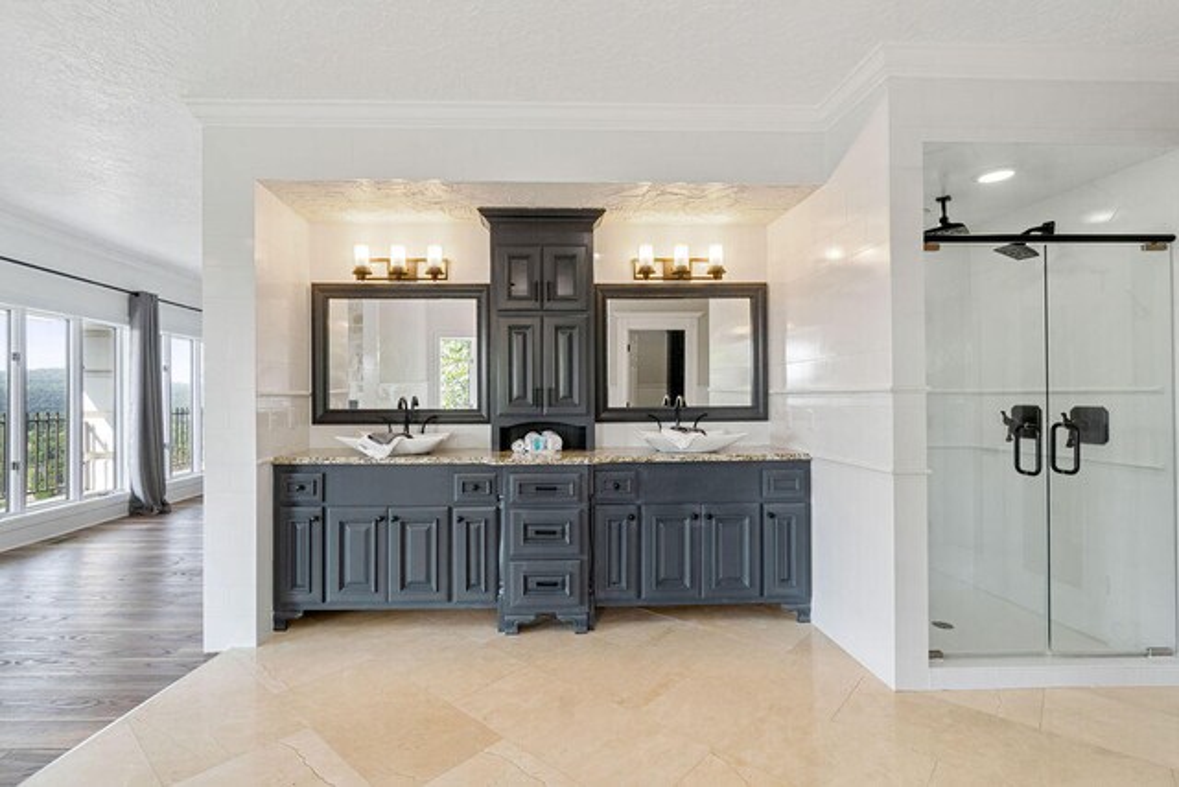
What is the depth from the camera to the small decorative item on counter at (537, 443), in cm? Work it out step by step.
Opposite edges: (512, 443), (562, 442)
Real span parallel to the image plane ≈ 30.0 cm
Span in the image = √((562 - 512)² + (443 - 442)²) = 50 px
Focal length ≈ 600 px
Depth = focal length · real span / span in the image = 600 · 30.0 / 50 = 360.0 cm
